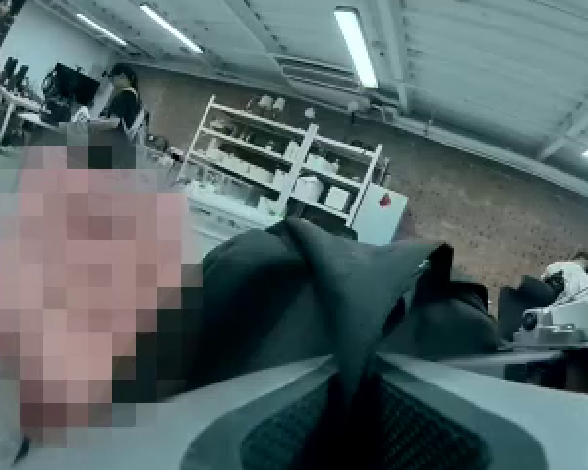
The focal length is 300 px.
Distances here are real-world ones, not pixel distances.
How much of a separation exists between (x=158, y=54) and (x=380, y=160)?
529.5 cm

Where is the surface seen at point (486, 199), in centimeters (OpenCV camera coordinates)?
(264.8, -46.6, 353.2)

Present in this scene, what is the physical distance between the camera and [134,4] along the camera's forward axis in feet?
12.03

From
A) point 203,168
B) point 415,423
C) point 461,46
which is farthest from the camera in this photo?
point 203,168

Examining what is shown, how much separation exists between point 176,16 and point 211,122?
184.0 centimetres

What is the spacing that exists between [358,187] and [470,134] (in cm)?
174.0

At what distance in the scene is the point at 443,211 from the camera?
374.9 cm

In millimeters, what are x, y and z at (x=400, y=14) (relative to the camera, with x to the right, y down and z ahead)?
(895, -1999, 2144)

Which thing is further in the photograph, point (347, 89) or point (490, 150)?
point (347, 89)

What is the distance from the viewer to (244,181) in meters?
4.41

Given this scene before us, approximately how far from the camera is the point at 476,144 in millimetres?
3345

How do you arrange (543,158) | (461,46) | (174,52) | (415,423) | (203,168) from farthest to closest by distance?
(174,52)
(203,168)
(543,158)
(461,46)
(415,423)

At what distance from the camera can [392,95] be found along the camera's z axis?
363.5cm

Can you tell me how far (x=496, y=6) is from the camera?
60.44 inches

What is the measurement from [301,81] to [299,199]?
5.976 ft

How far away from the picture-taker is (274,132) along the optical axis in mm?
4358

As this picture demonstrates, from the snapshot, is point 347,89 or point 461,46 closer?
point 461,46

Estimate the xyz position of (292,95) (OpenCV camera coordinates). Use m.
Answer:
(-0.080, -2.228, 4.467)

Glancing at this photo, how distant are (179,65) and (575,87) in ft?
20.98

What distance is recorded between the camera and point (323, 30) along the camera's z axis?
3.06 meters

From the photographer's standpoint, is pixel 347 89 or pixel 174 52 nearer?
pixel 347 89

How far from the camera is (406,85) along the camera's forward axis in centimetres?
316.9

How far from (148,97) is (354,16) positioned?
16.752 feet
